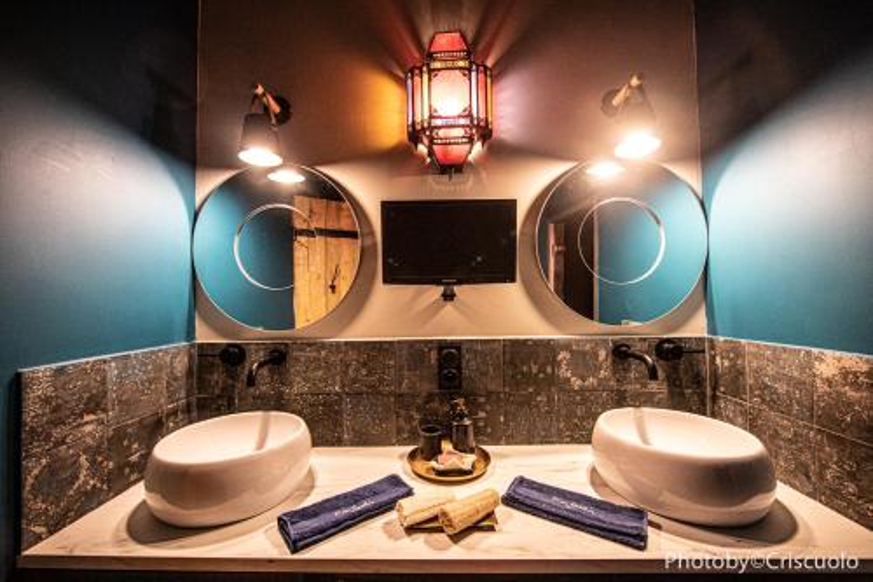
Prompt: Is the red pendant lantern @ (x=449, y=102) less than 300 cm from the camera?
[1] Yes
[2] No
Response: 1

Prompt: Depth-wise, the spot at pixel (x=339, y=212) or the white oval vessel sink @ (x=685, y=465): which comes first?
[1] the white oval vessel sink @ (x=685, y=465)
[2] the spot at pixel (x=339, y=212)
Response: 1

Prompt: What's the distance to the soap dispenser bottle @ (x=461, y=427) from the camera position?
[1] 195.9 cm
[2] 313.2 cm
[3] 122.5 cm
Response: 3

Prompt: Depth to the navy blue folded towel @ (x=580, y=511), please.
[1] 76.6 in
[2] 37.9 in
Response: 2

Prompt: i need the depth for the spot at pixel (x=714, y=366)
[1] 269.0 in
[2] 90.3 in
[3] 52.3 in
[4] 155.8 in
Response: 3

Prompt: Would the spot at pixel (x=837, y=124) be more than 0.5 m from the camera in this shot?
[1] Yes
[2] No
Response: 1

